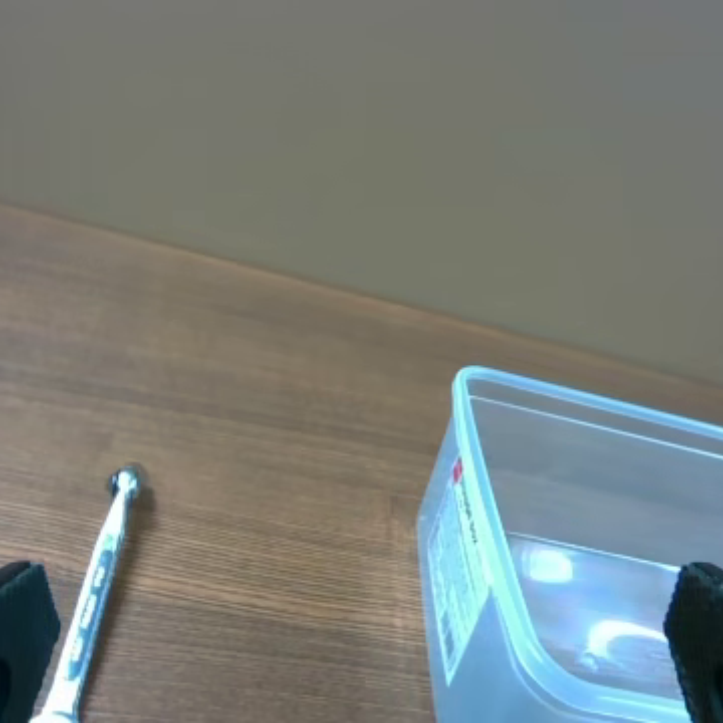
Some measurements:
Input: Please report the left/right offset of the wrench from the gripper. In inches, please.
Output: left: 4.3 in
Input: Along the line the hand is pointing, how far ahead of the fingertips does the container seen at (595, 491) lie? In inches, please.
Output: 9.2 in
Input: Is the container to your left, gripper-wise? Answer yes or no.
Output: no
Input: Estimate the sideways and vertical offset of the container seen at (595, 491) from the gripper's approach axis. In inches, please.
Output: right: 5.1 in and down: 6.2 in
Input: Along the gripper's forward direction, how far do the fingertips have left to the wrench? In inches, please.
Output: 5.7 in
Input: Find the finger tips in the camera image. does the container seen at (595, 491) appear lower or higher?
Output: higher
